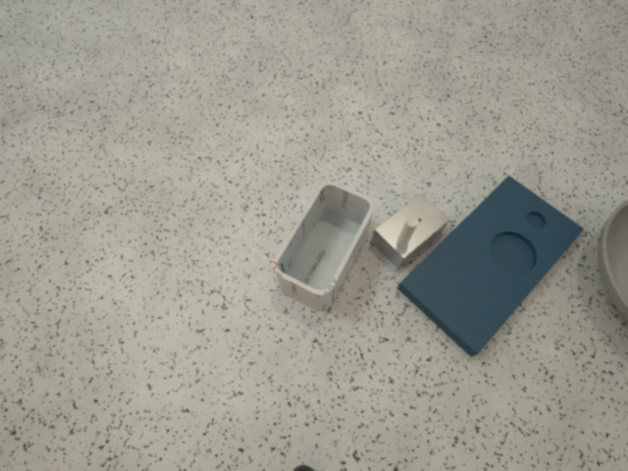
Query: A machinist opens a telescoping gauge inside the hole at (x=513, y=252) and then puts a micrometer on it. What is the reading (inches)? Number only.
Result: 1.7
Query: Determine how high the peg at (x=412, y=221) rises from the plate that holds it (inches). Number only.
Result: 1.4
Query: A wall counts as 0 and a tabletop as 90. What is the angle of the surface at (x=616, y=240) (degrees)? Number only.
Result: 55
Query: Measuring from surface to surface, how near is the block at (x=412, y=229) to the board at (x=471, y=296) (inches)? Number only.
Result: 0.3
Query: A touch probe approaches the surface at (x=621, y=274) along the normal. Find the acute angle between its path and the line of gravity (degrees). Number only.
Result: 3
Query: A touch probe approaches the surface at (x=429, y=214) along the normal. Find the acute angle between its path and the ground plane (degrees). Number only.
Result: 90
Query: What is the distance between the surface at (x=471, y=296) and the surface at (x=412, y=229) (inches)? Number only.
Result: 3.3
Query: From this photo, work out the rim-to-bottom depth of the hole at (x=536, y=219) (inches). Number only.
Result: 0.2
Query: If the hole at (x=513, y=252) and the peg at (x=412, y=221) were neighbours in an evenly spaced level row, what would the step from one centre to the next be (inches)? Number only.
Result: 4.1
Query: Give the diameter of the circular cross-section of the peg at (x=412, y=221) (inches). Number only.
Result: 0.4
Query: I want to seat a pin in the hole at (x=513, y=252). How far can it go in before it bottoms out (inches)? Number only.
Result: 0.2
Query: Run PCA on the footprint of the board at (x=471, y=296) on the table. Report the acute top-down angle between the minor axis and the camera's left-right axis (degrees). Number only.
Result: 48
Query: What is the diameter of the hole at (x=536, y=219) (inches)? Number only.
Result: 0.7
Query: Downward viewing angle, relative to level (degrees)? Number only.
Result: 64
